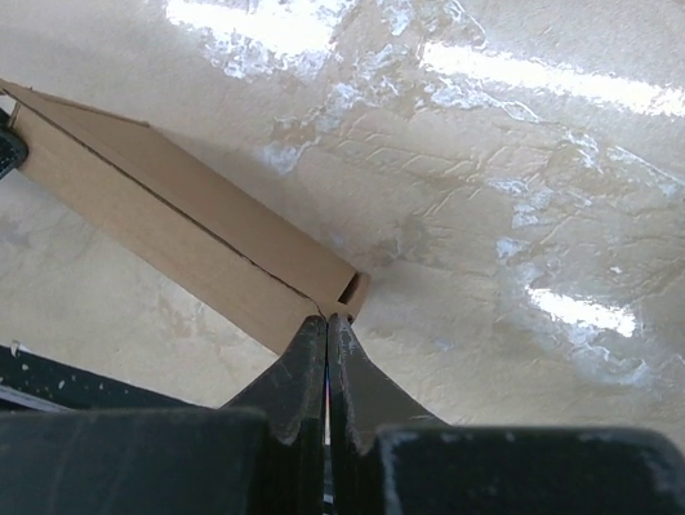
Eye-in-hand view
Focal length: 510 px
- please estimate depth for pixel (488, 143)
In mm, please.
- about 218 mm
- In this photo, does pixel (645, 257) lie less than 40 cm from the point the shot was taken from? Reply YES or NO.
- YES
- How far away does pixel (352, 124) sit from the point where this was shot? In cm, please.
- about 22.7 cm
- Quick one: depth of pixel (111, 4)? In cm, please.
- about 23.6 cm
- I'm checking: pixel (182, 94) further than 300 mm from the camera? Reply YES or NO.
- NO
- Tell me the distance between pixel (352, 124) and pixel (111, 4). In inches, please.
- about 5.0 in
